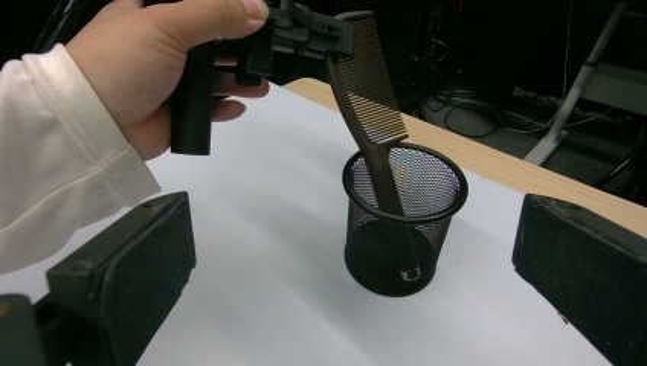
what is distance between the brown comb at pixel (368,72) and the point at (586,180)
A: 77.4cm
B: 150.0cm
B: 150.0cm
delta depth the point at (579,153) vs the brown comb at pixel (368,72)?
A: 86.2cm
B: 121.8cm
B: 121.8cm
what depth is the point at (490,153) at
A: 470.9cm
B: 46.1cm
C: 217.1cm
D: 100.1cm
B: 46.1cm
Which is nearer to us in this shot, the point at (443,284) or the point at (316,234)?
A: the point at (443,284)
B: the point at (316,234)
A: the point at (443,284)
